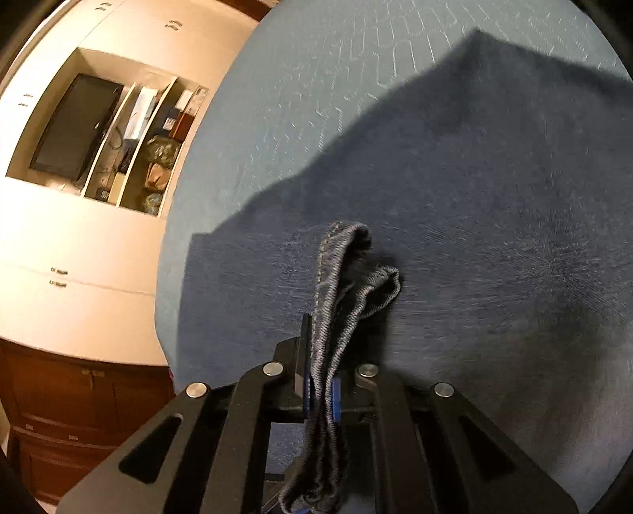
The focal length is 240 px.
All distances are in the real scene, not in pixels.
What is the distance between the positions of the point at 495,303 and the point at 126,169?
178.5 centimetres

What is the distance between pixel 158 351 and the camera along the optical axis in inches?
52.66

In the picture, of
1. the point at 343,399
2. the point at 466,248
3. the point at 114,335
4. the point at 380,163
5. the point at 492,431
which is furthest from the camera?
the point at 114,335

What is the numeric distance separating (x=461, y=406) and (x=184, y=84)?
2058 mm

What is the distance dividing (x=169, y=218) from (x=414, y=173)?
2.168 feet

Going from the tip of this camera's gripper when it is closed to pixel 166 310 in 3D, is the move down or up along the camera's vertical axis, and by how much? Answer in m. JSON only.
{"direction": "down", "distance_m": 0.067}

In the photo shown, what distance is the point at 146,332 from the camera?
4.174ft

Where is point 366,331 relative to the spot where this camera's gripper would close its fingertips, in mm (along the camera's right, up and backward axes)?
(22, 2, 9)

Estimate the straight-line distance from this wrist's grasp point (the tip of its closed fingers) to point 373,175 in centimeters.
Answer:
9.3

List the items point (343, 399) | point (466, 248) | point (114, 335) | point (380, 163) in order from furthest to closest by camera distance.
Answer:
point (114, 335) → point (380, 163) → point (466, 248) → point (343, 399)

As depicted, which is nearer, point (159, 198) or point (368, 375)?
point (368, 375)

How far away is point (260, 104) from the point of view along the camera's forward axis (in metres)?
0.32

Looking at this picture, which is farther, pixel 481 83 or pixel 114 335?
pixel 114 335

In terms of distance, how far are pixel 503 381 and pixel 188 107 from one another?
6.391 feet

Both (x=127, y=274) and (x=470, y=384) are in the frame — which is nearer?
(x=470, y=384)

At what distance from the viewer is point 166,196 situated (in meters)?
1.33

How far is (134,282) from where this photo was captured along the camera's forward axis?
120.9 centimetres

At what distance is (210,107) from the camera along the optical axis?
600mm

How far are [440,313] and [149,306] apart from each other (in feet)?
5.49

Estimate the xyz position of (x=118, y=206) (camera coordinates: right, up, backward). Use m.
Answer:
(-1.241, 0.351, -1.099)

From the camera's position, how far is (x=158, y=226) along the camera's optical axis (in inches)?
51.06

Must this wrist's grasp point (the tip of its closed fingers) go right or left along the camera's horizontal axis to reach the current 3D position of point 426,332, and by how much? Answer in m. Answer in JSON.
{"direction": "right", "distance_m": 0.047}

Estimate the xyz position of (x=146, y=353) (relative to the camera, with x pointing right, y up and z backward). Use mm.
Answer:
(-1174, -613, -1274)

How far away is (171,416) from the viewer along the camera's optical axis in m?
0.05

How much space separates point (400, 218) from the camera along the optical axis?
0.12 m

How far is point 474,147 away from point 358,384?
4.62 inches

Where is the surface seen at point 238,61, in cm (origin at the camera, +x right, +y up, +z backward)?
(-27.6, 68.2, -58.6)
